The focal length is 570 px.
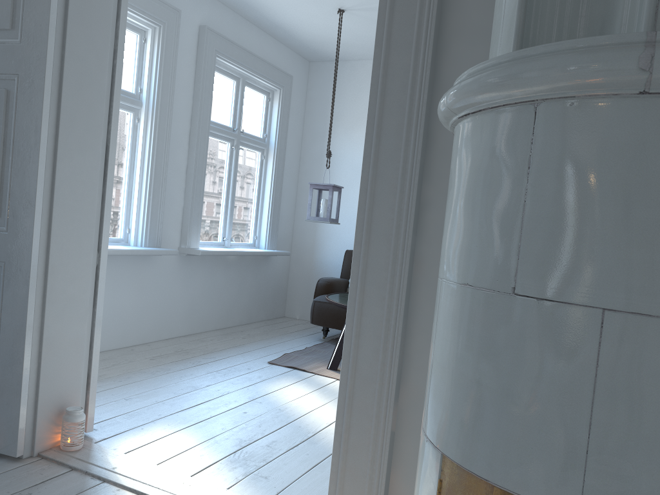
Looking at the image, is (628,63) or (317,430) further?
(317,430)

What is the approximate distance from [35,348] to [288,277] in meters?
4.16

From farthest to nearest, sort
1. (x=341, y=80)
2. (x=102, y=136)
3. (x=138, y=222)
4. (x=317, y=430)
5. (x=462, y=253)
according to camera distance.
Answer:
(x=341, y=80), (x=138, y=222), (x=317, y=430), (x=102, y=136), (x=462, y=253)

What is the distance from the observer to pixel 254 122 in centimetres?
556

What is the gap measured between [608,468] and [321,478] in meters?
1.68

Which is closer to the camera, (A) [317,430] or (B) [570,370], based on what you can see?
(B) [570,370]

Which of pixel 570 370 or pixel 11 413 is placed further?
pixel 11 413

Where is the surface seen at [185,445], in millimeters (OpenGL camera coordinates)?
(-641, -836, -2545)

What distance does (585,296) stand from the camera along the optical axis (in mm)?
855

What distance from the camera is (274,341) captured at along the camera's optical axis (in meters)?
4.99

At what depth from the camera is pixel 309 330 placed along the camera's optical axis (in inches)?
223

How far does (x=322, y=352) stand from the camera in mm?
4663

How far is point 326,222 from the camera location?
4.63 metres

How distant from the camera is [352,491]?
64.8 inches

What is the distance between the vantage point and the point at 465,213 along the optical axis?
105cm

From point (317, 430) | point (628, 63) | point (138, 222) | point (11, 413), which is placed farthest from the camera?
point (138, 222)

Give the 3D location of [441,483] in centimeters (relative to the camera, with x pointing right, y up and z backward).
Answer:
(21, -42, -106)

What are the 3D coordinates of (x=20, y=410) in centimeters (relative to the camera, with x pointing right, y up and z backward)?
(-119, -59, -220)

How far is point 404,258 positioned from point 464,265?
53 centimetres

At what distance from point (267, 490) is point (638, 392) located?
5.54 feet

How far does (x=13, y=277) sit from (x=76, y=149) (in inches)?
21.9

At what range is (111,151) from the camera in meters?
2.46

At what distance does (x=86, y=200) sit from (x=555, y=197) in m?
2.02
